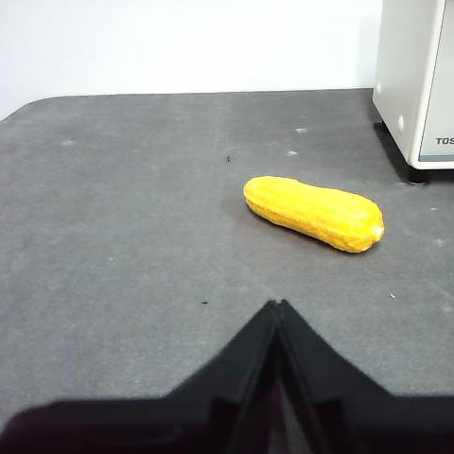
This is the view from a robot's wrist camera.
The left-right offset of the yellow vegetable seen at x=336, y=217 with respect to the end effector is 0.045 metres to the right.
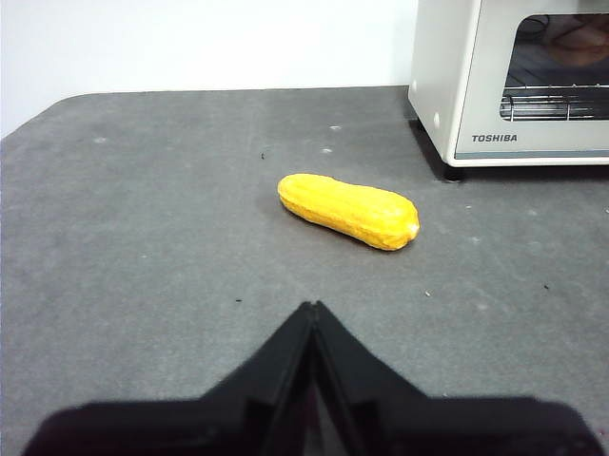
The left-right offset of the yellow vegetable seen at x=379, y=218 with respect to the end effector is 0.050 metres to the right.
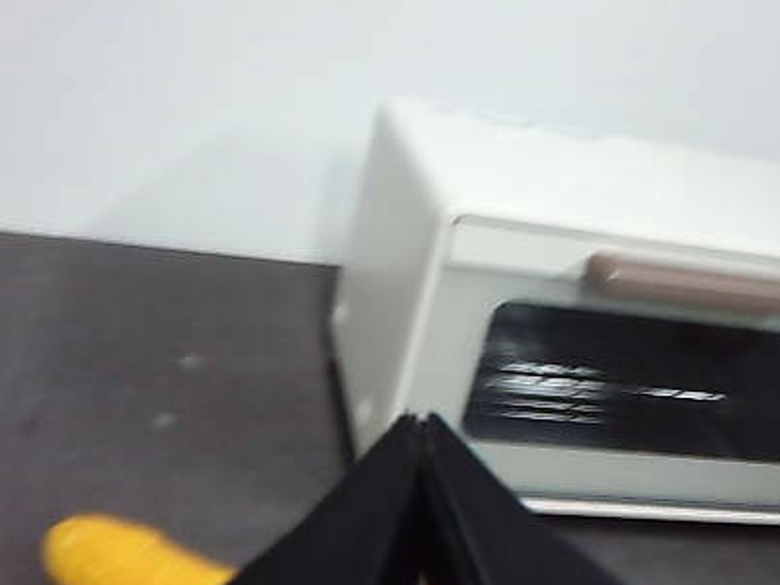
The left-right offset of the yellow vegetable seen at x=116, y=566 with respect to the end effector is 0.136 metres to the left.
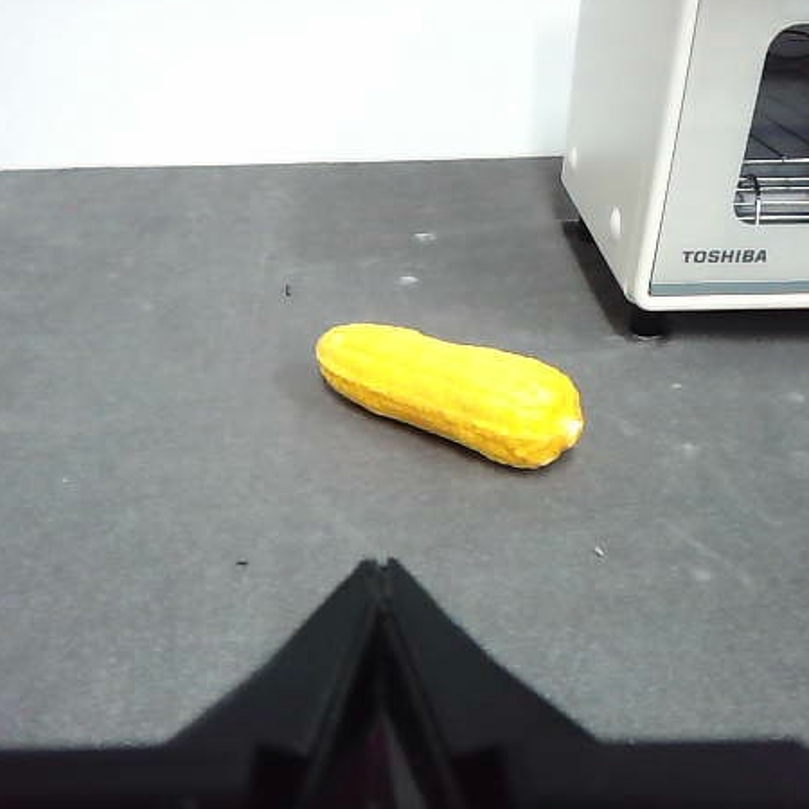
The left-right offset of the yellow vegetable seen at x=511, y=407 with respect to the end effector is 0.052 metres to the right.
